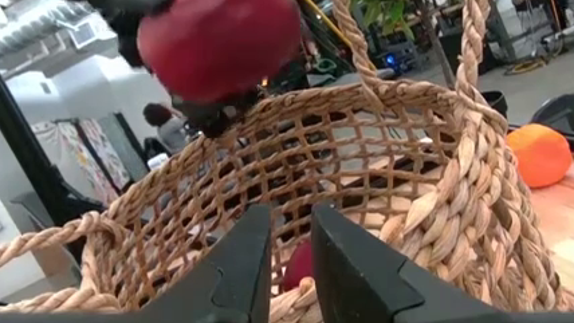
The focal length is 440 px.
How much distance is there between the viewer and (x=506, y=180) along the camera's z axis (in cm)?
22.0

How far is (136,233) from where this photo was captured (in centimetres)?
32.9

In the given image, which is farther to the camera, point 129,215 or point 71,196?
point 71,196

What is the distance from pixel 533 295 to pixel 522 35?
4.689 metres

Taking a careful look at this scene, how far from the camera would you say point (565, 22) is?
4031 millimetres

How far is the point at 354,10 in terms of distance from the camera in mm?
604

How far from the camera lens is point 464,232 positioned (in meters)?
0.190

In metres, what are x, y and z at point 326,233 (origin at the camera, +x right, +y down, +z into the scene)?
(0.008, 0.015, 0.089)

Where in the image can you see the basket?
[366,170]

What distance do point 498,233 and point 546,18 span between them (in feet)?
15.344

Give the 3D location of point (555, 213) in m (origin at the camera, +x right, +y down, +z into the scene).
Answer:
(0.281, 0.054, 0.476)

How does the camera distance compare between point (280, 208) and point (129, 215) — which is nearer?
point (129, 215)

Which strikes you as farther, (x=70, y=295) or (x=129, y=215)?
(x=129, y=215)

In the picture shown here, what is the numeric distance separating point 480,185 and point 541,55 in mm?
4740

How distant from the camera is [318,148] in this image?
0.410 metres

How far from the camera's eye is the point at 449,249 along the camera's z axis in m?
0.184

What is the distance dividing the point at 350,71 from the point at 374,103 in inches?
45.36

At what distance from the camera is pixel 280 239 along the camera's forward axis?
0.446 m
